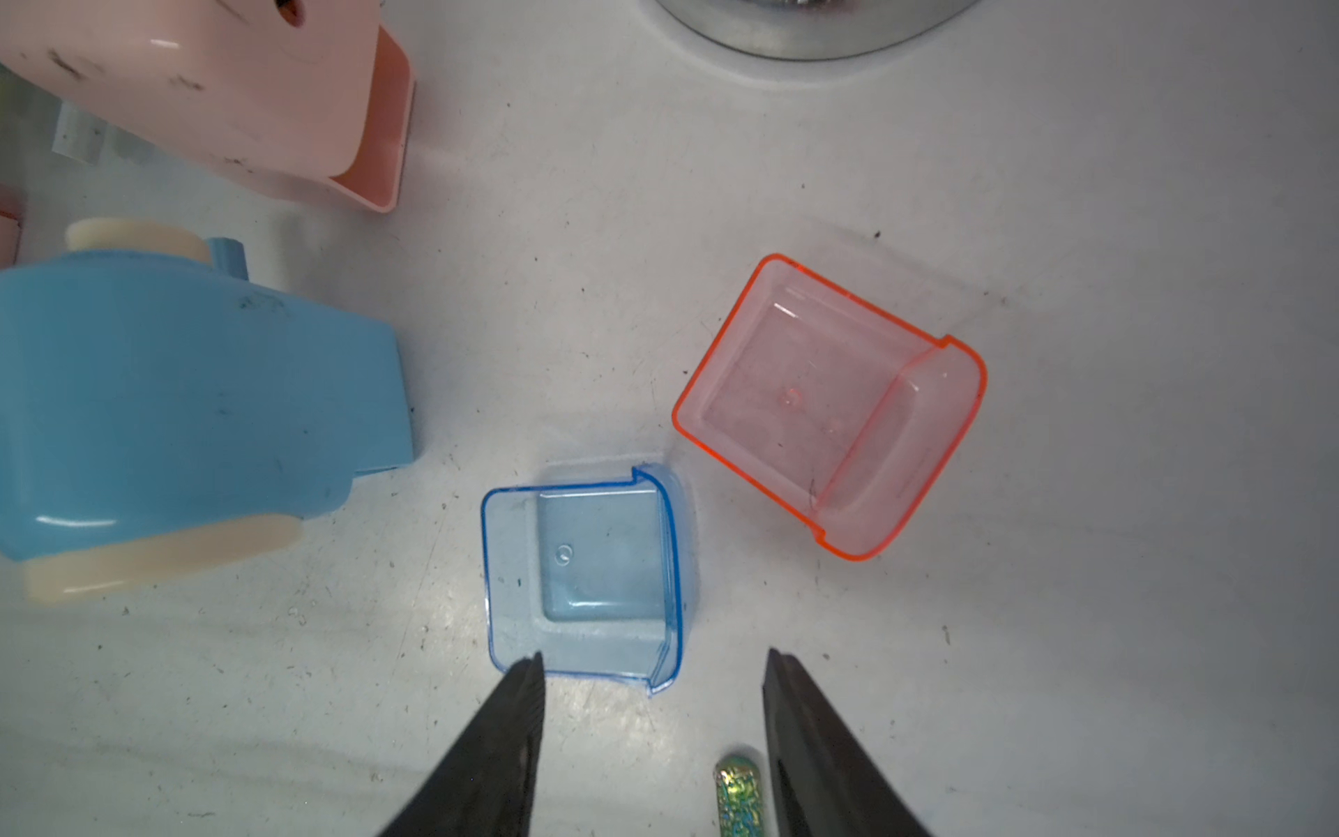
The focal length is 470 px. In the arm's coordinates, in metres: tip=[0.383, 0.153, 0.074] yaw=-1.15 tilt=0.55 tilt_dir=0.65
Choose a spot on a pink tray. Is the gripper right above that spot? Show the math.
Pink tray: at (826, 406)
Where the gripper would land: (679, 598)
Gap right in the image ≈ 0.048 m
Gap up in the image ≈ 0.058 m
Image right, in the arm's axes = (cos(yaw), sin(yaw)) = (cos(-1.15), sin(-1.15)) = (0.408, -0.913)
Image up, in the arm's axes = (-sin(yaw), cos(yaw)) = (0.913, 0.408)
Move = gap right * image right + gap up * image up = 0.048 * (0.408, -0.913) + 0.058 * (0.913, 0.408) = (0.073, -0.020) m
Goal = tip + move = (0.383, 0.153) + (0.073, -0.020) = (0.456, 0.133) m
Distance to move = sqrt(0.073^2 + (-0.020)^2) = 0.076 m
Lined up (within 0.02 m)? 0.076 >= 0.02, so no
